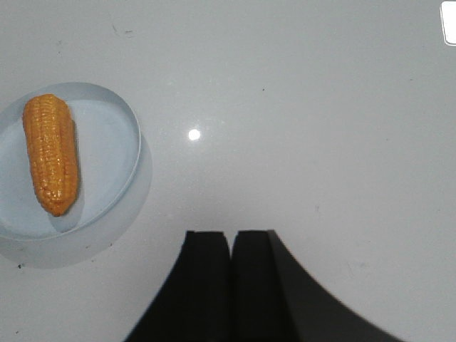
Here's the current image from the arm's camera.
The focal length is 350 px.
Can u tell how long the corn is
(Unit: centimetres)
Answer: It comes to about 13.1 cm.
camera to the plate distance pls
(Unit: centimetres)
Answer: It's 38.1 cm away.
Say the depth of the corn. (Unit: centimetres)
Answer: 34.0 cm or so.
